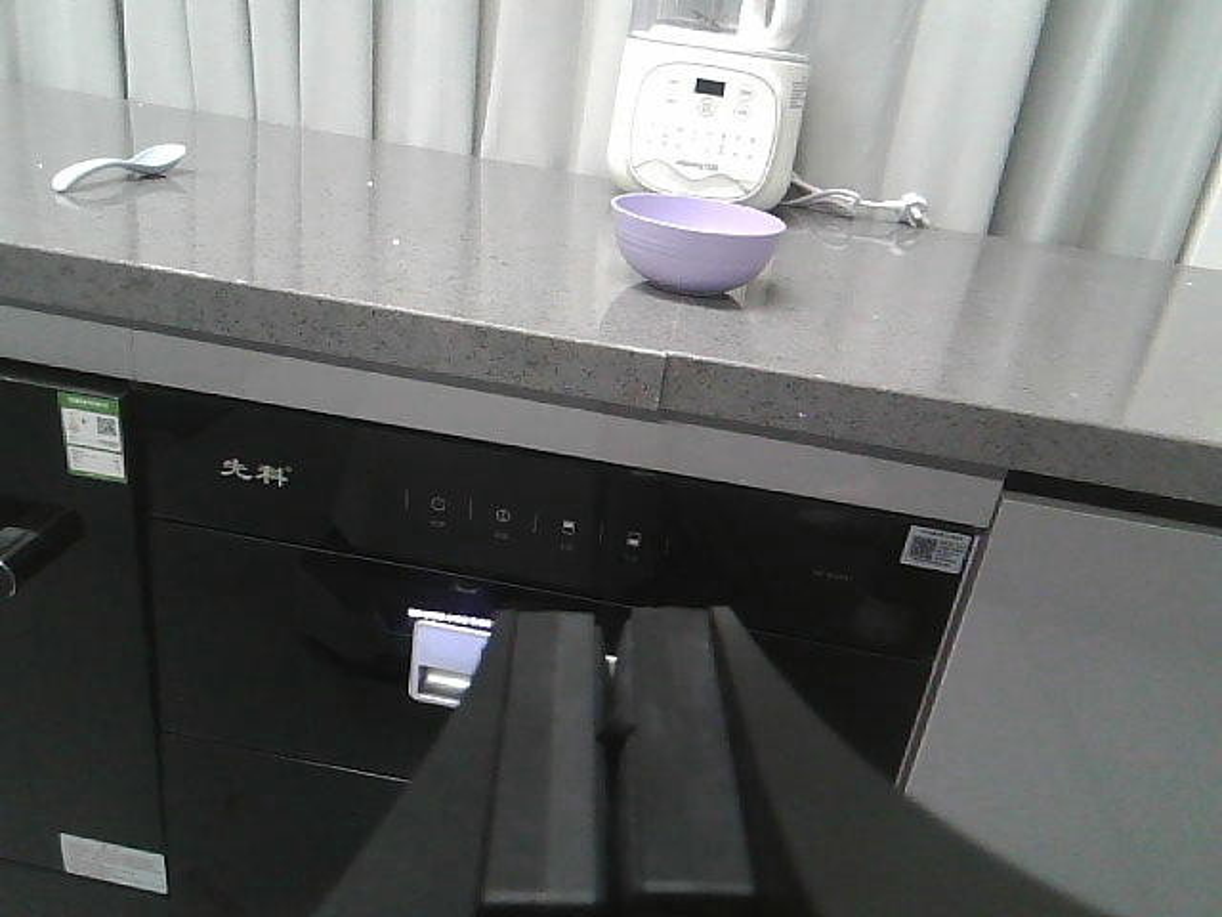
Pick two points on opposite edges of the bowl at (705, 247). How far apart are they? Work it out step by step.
Actual span ≈ 11.3 cm
Edges: (618, 235), (769, 257)
Span in the image = sqrt((769 - 618)^2 + (257 - 235)^2) = 153 px
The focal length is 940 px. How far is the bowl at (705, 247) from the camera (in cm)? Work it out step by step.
Distance = focal length * actual span / span in the image = 940 * 11.3 / 153 = 69.4 cm
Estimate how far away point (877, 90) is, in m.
1.123
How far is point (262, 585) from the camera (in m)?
0.724
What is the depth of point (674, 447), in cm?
63.3
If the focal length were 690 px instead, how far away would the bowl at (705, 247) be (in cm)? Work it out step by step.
Distance = focal length * actual span / span in the image = 690 * 11.3 / 153 = 51.0 cm
